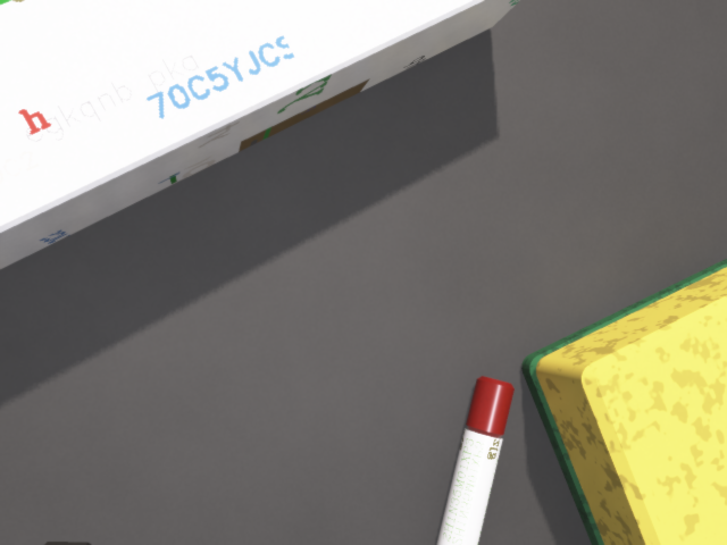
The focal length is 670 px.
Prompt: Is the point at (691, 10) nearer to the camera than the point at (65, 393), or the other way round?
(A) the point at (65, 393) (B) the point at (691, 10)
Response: (A) the point at (65, 393)

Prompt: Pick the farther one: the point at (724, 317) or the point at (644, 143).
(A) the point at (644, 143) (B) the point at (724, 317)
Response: (A) the point at (644, 143)

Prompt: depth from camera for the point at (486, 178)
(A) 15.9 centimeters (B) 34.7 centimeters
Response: (A) 15.9 centimeters

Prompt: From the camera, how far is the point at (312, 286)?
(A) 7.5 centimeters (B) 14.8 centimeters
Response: (B) 14.8 centimeters

